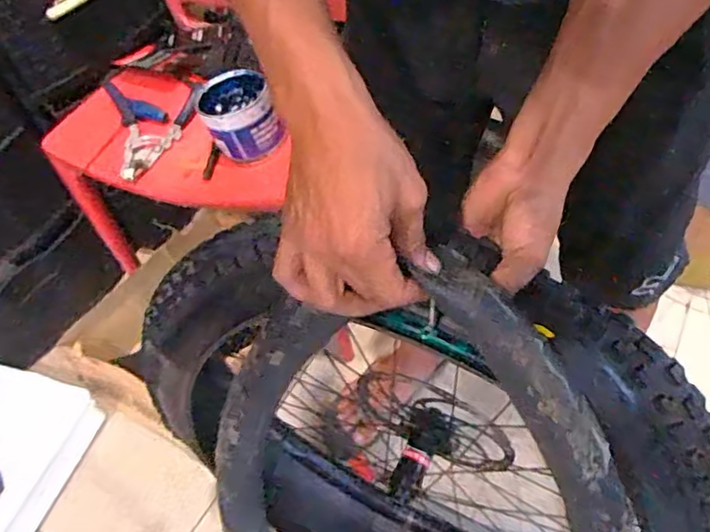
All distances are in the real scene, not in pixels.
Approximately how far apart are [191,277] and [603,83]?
1.215 ft

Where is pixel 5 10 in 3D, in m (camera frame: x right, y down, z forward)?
(-0.527, -0.399, 0.942)

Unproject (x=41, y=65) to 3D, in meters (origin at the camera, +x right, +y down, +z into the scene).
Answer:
(-0.508, -0.339, 1.017)

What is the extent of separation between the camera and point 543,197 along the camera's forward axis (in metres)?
0.414

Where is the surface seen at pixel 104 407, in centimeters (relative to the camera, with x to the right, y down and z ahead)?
(-43.3, 24.3, 114.2)

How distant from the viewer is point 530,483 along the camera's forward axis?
63.3 cm

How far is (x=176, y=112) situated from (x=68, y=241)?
1.379 feet

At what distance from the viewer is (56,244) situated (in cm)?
116.6

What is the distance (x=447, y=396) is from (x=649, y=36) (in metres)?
0.415

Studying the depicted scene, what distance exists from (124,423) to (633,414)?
94.9cm

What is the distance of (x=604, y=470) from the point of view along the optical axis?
374 mm

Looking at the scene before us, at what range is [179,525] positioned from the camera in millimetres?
1018

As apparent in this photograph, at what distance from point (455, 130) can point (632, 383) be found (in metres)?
0.279

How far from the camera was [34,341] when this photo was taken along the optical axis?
4.028 feet

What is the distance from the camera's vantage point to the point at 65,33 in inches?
40.68

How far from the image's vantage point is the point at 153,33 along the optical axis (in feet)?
3.805

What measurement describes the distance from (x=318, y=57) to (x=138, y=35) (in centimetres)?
94.5

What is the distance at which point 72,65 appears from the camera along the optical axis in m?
1.064
